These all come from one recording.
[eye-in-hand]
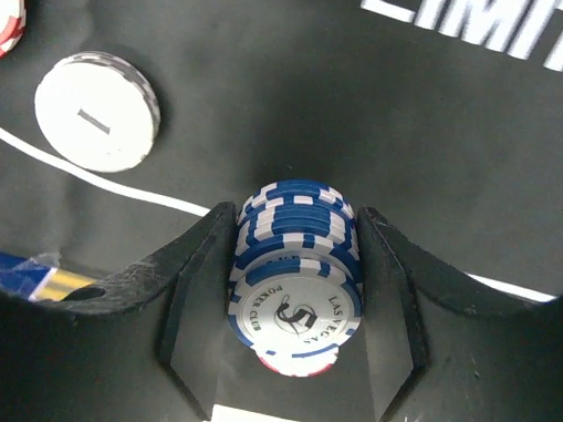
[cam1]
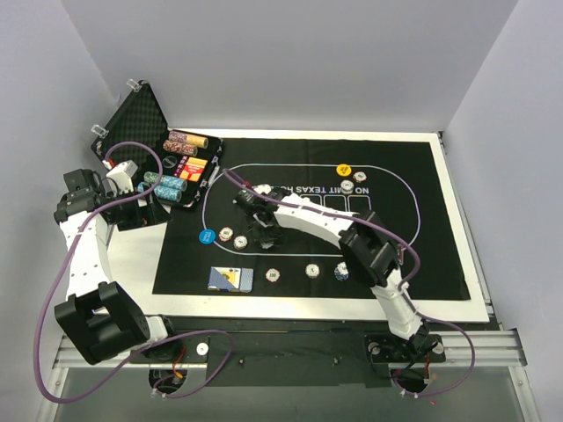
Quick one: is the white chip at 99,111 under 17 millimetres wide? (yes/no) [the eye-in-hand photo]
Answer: No
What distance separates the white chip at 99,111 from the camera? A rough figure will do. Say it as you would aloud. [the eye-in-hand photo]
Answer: One hundred forty-three millimetres
